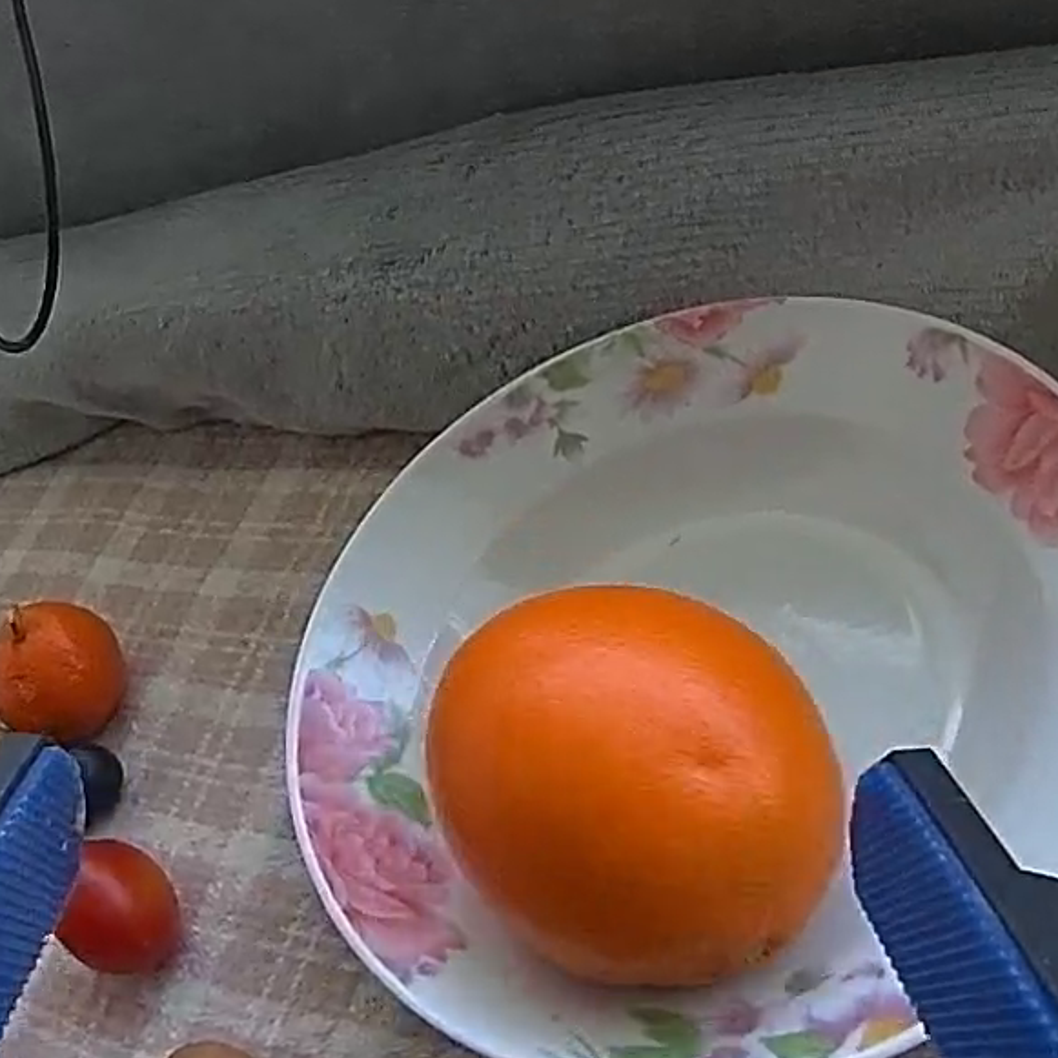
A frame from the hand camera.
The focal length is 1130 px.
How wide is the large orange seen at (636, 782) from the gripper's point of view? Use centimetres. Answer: Around 6.2 cm across.
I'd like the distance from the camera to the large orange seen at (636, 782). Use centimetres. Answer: Its depth is about 16.0 cm.
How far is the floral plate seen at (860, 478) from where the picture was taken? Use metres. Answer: Somewhere near 0.240 m.
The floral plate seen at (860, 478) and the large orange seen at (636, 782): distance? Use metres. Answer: It comes to 0.111 m.
